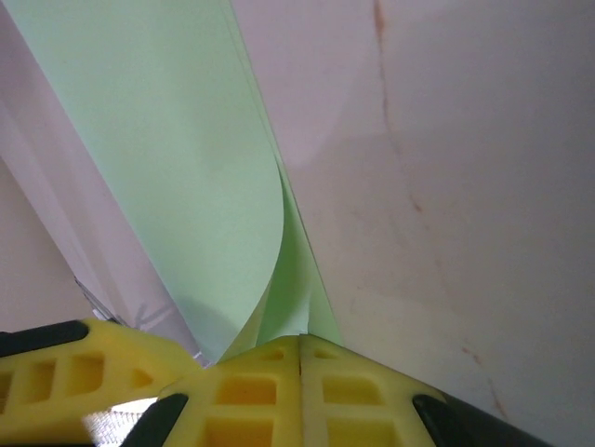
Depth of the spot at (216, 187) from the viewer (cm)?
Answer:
The depth is 9 cm.
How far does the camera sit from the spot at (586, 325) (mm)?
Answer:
40 mm, roughly.
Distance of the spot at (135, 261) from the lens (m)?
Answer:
I'd say 0.20 m.
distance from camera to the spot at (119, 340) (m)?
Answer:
It's roughly 0.10 m from the lens.
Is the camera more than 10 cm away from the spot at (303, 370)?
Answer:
no
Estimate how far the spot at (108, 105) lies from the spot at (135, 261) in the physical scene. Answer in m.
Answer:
0.10 m or so.
